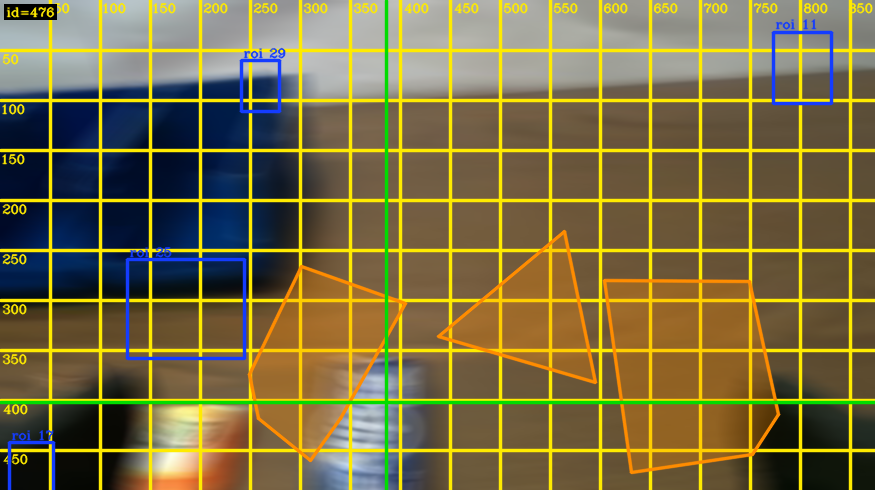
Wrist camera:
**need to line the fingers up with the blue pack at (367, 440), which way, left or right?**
left

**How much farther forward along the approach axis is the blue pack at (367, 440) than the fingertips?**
10 centimeters

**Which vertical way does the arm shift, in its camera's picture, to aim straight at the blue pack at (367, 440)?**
down

